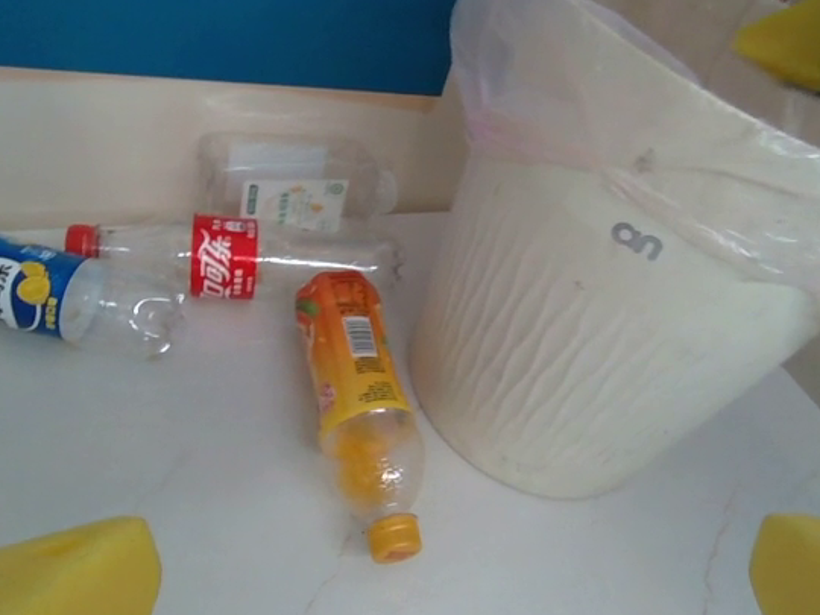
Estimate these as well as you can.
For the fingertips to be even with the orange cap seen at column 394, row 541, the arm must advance 0.180 m.
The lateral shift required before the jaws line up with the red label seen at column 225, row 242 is 0.161 m to the left.
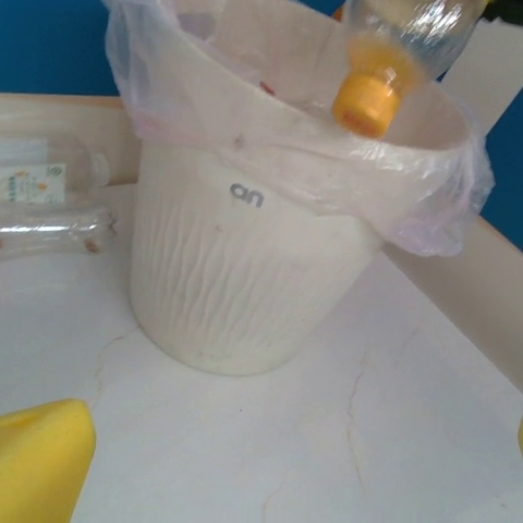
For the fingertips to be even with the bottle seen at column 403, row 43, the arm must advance 0.147 m.
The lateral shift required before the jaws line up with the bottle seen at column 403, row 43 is 0.044 m to the right.
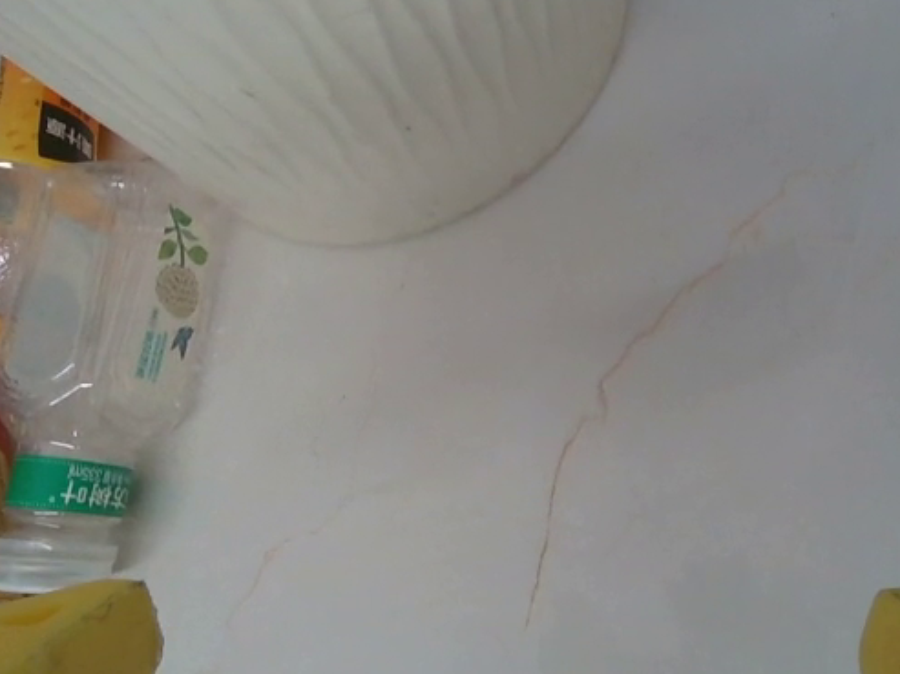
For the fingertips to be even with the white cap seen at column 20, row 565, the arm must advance 0.119 m.
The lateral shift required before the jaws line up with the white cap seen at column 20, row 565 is 0.169 m to the left.
